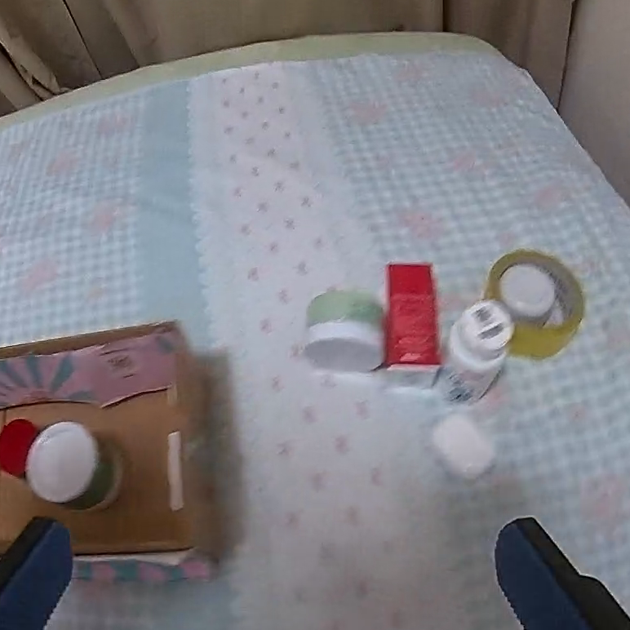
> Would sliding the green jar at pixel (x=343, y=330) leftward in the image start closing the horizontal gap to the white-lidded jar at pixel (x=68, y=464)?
yes
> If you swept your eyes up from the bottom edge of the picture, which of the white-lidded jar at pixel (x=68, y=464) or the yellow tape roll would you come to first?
the white-lidded jar
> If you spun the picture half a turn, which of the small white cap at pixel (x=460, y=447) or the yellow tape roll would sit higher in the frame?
the small white cap
